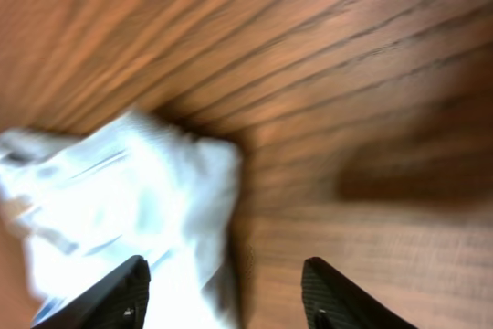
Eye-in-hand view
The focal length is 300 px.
Report the distance the cloth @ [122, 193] lies ahead of the fingertips along the gripper's heading. Roughly is fine. Roughly 6 cm.
Sideways adjustment for the cloth? Roughly is fine. 5 cm to the left.
